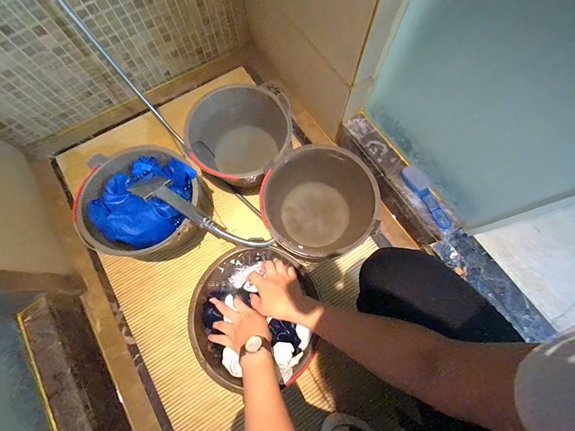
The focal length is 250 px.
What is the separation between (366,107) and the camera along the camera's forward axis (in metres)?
0.735

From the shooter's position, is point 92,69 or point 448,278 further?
point 92,69

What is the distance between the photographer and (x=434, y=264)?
0.450 metres

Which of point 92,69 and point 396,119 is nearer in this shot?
point 396,119

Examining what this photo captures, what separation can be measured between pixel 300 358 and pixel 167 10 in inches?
39.61

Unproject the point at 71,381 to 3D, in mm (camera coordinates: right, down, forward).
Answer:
(-487, 374, 568)

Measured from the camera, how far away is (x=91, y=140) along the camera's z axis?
2.717ft

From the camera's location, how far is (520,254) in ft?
2.432

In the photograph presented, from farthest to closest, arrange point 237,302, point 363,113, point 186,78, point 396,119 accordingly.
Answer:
point 186,78 → point 363,113 → point 396,119 → point 237,302

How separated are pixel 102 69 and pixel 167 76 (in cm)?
20.5

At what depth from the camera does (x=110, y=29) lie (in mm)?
705

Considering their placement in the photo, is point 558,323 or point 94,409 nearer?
point 94,409

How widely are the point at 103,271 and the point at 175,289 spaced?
22.5 centimetres

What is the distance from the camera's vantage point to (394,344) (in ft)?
1.197

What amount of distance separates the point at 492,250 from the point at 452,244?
0.124 meters

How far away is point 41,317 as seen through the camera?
0.599 m

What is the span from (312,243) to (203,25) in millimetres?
807

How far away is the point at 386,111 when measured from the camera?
0.684 metres

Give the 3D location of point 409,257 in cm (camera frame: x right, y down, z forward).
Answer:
(22.6, 7.8, 46.7)

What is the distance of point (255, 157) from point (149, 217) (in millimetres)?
422

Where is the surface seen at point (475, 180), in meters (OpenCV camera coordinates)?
(0.468, -0.086, 0.627)

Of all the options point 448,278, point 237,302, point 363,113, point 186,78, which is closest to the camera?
point 448,278

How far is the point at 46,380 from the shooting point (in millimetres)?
568
